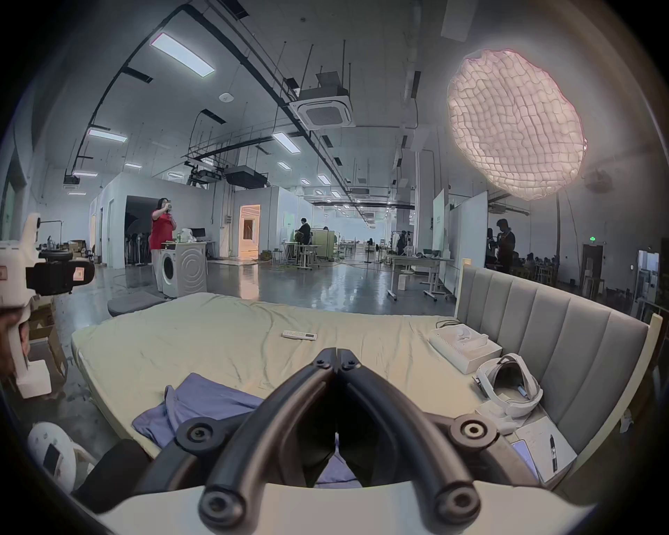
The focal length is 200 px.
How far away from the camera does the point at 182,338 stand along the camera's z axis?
2.263 ft

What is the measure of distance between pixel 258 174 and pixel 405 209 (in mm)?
5710

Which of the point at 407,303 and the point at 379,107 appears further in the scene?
the point at 379,107

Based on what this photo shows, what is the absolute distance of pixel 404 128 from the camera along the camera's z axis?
206.72 inches

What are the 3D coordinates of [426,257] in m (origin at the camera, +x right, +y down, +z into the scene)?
(1.653, -0.183, 3.313)

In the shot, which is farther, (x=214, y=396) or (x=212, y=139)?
(x=212, y=139)

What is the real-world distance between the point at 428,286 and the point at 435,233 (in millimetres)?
1265

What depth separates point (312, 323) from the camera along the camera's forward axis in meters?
1.041

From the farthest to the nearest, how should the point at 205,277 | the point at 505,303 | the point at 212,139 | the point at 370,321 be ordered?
the point at 212,139
the point at 205,277
the point at 370,321
the point at 505,303

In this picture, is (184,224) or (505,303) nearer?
(505,303)

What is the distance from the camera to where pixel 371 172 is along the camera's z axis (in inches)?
289.64

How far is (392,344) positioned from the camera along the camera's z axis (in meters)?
0.825

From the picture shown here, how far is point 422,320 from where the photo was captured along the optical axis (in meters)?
1.100

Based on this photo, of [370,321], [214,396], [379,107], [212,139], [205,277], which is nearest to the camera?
[214,396]

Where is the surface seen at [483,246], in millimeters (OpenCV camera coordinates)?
(2100, -302, 2287)

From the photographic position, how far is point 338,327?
0.996 m

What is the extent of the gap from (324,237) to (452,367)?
671.4cm

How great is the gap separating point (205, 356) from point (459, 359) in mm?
963

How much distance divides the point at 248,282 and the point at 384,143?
267.39 inches

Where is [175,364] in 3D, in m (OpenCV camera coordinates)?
(-0.574, 0.348, 0.508)

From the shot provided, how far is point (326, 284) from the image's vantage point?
171.21 inches

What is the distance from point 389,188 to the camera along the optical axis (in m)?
7.158

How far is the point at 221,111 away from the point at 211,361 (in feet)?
24.130
